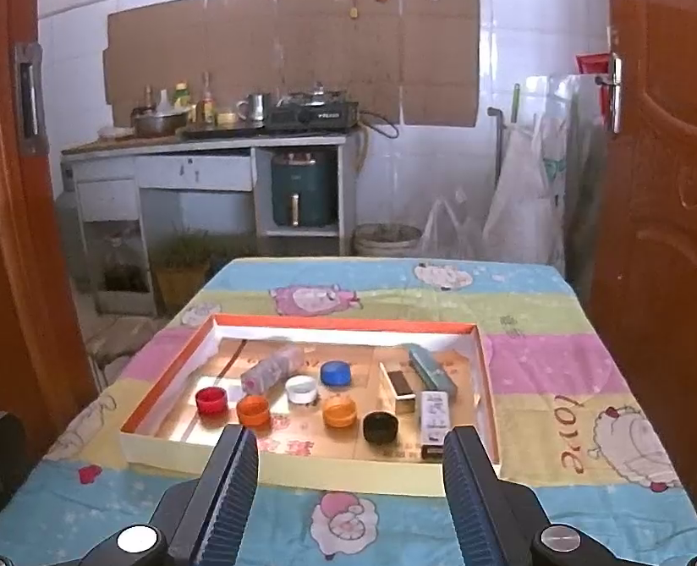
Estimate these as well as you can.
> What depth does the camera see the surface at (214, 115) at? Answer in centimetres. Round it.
227 cm
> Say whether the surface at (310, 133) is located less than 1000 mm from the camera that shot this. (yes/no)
no
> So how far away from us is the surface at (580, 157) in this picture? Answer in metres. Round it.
1.65 m
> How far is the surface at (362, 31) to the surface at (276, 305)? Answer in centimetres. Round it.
182 cm
